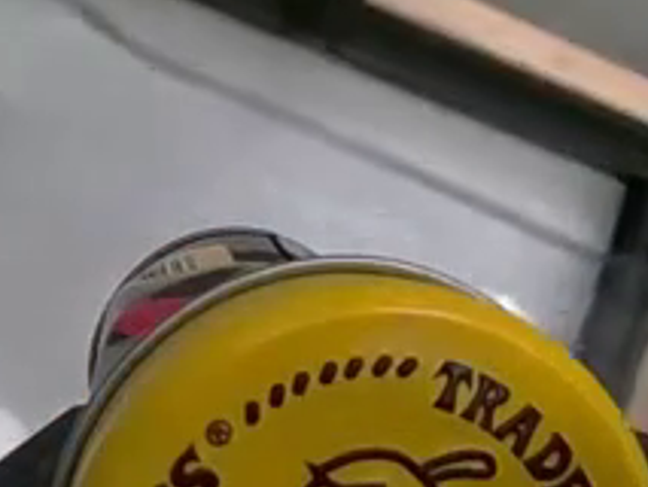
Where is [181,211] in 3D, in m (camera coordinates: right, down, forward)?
(-0.051, -0.011, 0.349)

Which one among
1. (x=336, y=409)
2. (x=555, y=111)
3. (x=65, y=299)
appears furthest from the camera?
(x=555, y=111)

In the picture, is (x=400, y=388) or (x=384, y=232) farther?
(x=384, y=232)

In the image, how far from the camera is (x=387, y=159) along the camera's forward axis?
0.37 m

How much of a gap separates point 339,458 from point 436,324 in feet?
0.04

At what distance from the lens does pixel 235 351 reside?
0.07m

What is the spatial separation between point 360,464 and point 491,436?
0.033 ft

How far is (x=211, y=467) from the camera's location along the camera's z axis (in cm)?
7.2

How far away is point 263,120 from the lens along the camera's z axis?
358mm

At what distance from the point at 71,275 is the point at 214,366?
10.92 inches

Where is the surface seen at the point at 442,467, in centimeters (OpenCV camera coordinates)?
(0.9, 1.7, 7.5)

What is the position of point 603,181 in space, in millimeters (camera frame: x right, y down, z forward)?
(106, -24, 390)

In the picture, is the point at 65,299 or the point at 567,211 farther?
the point at 567,211

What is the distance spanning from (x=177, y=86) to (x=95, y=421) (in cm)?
28.4

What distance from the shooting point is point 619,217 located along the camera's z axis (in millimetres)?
391

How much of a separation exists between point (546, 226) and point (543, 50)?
65 mm

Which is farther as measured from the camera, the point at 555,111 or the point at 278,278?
the point at 555,111

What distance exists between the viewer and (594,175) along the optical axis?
0.39 m

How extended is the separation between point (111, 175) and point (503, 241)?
0.15 metres

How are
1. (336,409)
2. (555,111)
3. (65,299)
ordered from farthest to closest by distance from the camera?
(555,111) → (65,299) → (336,409)

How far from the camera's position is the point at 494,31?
0.37m

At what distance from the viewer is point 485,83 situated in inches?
14.54

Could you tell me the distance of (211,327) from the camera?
74 mm
